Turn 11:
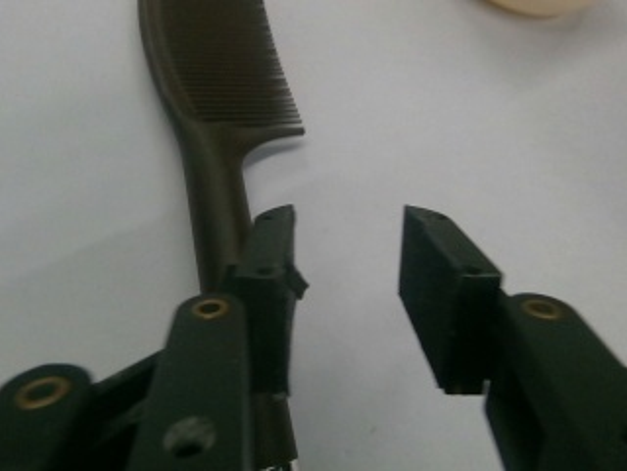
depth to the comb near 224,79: 164 mm.
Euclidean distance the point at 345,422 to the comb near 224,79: 130 mm.
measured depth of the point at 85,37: 160 mm.
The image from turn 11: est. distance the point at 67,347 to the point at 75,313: 10 mm.
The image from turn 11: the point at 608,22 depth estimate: 233 mm.
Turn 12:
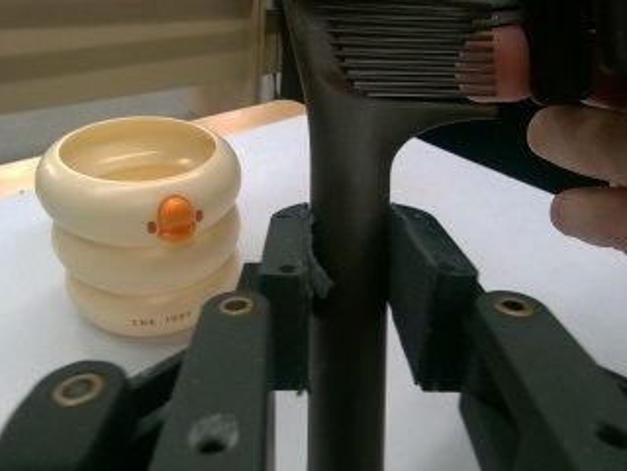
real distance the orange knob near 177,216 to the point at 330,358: 128 mm.
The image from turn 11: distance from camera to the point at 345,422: 131 mm.
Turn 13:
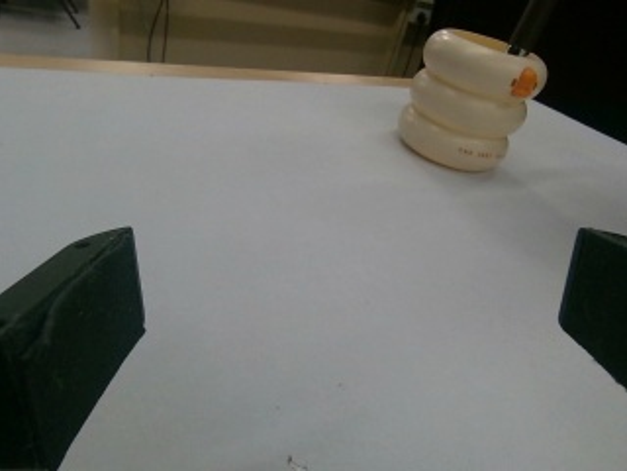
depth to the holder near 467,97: 344 mm.
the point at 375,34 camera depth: 1835 mm.
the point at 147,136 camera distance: 298 mm.
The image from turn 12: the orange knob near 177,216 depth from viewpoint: 194 mm.
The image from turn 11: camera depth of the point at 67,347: 122 mm.
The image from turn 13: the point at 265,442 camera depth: 146 mm.
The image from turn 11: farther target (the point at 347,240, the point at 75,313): The point at 347,240.
